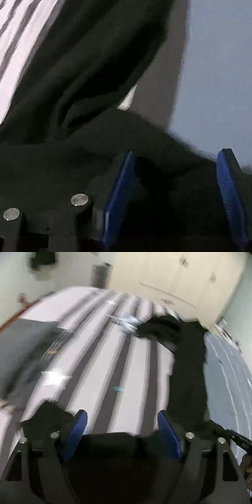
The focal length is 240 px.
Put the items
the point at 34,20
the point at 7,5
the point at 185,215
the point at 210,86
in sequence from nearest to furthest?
the point at 185,215 → the point at 210,86 → the point at 34,20 → the point at 7,5

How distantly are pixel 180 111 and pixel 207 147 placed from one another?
0.038 m

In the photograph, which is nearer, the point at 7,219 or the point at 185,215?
the point at 7,219

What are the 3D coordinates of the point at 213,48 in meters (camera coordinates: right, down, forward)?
(0.077, -0.069, 0.194)

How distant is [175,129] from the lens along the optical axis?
0.185 meters

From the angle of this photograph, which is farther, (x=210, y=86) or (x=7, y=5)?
(x=7, y=5)

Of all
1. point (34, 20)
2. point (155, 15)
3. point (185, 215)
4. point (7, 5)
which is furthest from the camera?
point (7, 5)

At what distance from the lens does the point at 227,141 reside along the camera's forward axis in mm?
163

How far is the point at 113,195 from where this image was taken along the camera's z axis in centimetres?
8.7

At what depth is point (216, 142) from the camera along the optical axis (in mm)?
166

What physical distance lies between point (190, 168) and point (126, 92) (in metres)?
0.096

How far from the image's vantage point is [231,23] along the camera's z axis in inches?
7.59

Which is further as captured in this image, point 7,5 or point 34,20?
point 7,5

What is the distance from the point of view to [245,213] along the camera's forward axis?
0.070 m

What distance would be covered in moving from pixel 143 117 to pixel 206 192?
84 mm

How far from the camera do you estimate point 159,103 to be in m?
0.200

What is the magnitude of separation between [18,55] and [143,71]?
25.3cm

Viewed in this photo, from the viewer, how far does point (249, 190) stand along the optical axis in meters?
0.081

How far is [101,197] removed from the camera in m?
0.086

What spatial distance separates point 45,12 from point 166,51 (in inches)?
11.26

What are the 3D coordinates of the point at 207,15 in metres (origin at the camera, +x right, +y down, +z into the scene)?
(0.080, -0.110, 0.209)

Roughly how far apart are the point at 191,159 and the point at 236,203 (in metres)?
0.089

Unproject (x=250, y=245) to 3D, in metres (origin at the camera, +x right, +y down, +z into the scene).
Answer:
(0.037, 0.040, 0.061)
